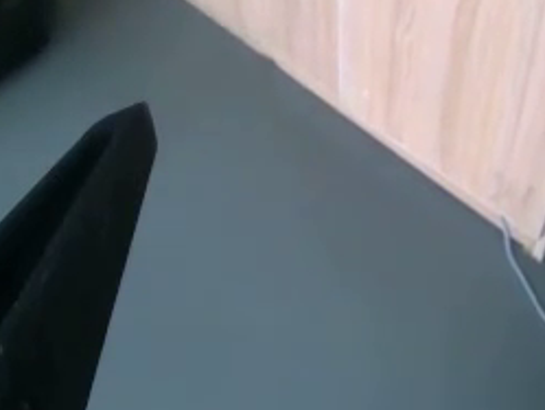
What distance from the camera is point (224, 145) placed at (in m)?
1.30

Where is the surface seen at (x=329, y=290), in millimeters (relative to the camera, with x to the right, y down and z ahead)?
(90, 134, 1115)

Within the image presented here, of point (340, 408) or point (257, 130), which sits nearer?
point (340, 408)

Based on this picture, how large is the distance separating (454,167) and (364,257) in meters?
0.20

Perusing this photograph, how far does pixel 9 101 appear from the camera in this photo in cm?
140.6

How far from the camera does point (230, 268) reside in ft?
3.79

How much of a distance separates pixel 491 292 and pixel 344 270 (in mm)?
228

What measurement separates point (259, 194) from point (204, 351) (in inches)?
11.19

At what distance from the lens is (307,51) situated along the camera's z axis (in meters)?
1.23

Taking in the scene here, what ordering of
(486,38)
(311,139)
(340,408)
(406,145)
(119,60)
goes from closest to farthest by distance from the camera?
1. (486,38)
2. (340,408)
3. (406,145)
4. (311,139)
5. (119,60)

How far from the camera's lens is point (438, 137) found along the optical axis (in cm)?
108.6

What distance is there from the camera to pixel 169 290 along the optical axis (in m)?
1.14

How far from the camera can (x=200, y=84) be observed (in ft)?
4.54

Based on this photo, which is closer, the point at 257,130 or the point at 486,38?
the point at 486,38

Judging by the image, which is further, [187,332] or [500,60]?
[187,332]

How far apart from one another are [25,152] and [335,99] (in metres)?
0.56

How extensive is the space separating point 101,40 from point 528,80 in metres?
0.91

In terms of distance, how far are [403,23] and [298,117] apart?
0.36 metres

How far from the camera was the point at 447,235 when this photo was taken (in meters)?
1.15

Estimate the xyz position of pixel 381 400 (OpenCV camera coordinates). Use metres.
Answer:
(0.155, 0.274, 1.013)

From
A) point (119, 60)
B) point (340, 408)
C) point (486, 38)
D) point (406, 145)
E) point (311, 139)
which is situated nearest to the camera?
point (486, 38)

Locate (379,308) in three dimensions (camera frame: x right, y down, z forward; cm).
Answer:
(16.4, 15.9, 109.0)

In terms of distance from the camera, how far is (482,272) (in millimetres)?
1106
